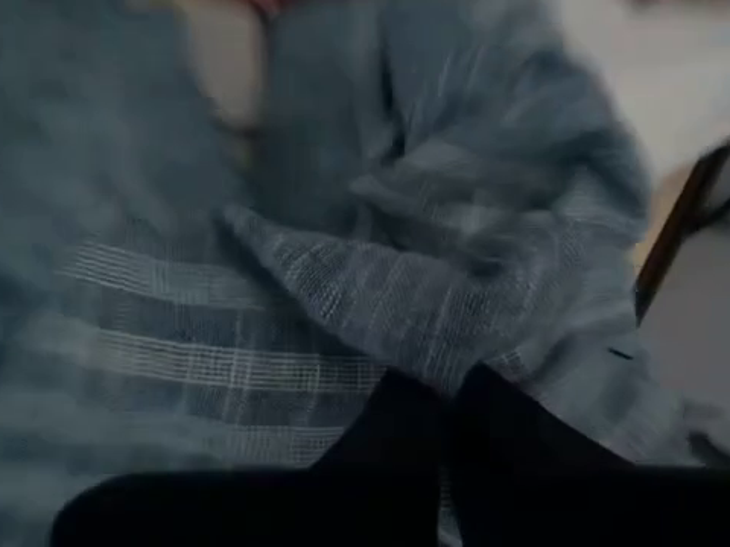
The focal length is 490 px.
Which is the more faraway one, point [342, 128] or point [566, 32]?
point [566, 32]
Taking 10 cm as the threshold, is point [422, 423] beyond it from the camera?
no
Depth to point [333, 91], please.
17.9 cm
Point [651, 146] — depth?
22.9 cm
Compute the depth of point [685, 202] in camera coordinates.
28.4 cm
